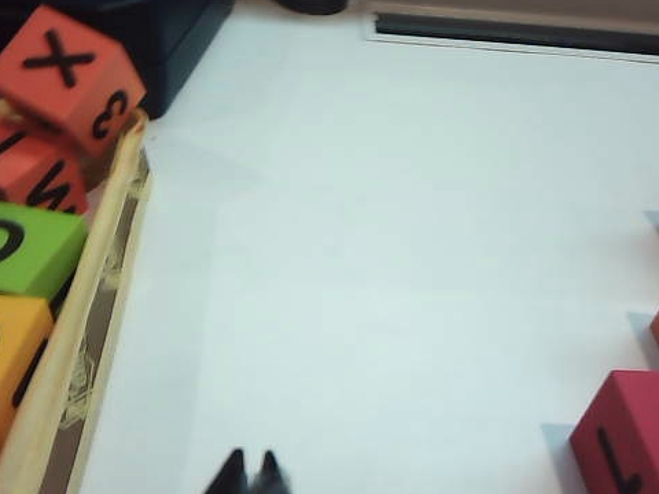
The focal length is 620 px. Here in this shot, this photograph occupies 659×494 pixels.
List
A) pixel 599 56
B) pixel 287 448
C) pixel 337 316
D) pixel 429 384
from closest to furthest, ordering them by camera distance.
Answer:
pixel 287 448, pixel 429 384, pixel 337 316, pixel 599 56

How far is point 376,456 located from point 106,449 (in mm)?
112

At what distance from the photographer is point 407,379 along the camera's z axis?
0.979ft

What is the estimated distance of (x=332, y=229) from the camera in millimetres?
375

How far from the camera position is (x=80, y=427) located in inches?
9.94

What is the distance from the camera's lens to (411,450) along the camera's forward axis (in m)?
0.27

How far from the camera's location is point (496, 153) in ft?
1.50

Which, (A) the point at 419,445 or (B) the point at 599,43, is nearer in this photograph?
(A) the point at 419,445

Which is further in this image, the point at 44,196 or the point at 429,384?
the point at 44,196

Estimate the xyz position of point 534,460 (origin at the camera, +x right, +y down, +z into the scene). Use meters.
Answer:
(0.087, 0.091, 0.273)

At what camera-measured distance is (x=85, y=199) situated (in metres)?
0.36

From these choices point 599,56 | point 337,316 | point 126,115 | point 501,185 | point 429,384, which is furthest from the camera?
point 599,56

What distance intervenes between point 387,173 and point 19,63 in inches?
9.11

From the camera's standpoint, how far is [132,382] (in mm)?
283

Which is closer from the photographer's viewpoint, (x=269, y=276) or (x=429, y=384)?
(x=429, y=384)

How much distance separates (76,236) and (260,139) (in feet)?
0.62

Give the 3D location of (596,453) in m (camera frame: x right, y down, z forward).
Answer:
(0.107, 0.083, 0.258)

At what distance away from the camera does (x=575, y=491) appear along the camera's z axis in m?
0.27

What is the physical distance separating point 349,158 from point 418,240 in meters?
0.09

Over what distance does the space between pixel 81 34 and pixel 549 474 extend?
0.31 meters

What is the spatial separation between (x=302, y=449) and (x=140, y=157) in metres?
0.20

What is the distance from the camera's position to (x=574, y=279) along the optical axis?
0.36 meters

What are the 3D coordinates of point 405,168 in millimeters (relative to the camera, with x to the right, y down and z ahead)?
(53, -55, 431)
